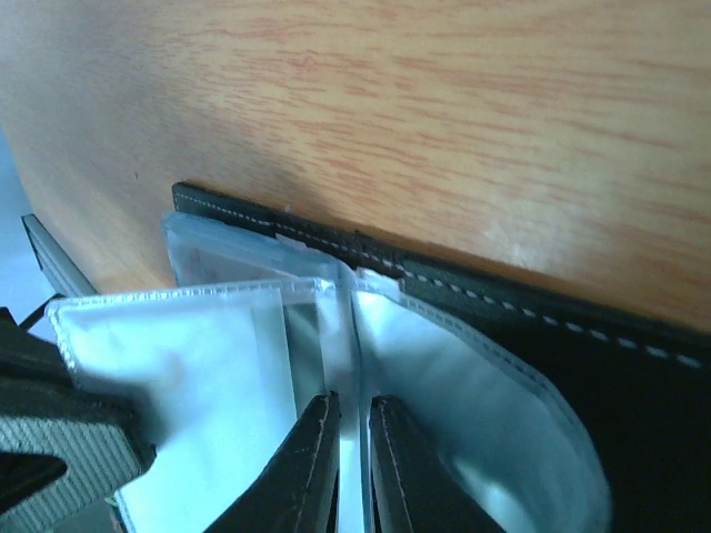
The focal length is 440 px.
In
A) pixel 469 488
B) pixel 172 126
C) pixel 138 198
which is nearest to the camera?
pixel 469 488

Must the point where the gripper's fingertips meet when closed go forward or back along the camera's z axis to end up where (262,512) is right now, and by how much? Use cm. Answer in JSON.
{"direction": "back", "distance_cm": 4.2}

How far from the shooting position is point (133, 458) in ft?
0.284

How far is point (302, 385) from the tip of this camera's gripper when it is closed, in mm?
14

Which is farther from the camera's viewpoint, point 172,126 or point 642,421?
point 172,126

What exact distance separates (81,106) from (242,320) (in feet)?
0.549

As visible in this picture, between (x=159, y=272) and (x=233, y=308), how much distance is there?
11.9cm

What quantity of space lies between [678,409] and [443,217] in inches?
1.53

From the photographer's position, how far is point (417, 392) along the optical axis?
0.081 m

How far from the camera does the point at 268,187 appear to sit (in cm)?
10.4

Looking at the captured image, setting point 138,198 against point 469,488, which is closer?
point 469,488

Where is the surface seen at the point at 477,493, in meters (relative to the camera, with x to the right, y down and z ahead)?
(0.022, 0.041, 0.076)

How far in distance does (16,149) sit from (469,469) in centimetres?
48.0

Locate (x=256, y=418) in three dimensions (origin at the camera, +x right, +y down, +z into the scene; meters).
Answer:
(-0.023, 0.037, 0.104)

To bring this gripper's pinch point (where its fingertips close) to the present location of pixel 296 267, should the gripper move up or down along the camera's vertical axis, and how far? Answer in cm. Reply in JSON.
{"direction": "up", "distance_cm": 3.3}

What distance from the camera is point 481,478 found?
0.245ft

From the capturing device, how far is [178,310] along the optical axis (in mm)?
91

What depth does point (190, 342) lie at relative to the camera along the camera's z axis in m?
0.094

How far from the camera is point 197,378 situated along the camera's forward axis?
0.321ft

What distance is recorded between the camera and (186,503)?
114 millimetres

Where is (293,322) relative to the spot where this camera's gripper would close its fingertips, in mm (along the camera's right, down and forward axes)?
(-13, -21, -1)

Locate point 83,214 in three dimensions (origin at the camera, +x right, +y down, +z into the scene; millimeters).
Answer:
(-170, -31, 275)

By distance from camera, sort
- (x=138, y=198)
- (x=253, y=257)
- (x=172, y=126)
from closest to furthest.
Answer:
(x=253, y=257) → (x=172, y=126) → (x=138, y=198)

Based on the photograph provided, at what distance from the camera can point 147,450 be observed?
91 mm

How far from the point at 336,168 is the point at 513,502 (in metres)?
0.066

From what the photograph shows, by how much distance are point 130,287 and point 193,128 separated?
15.7 centimetres

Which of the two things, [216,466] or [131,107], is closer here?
[216,466]
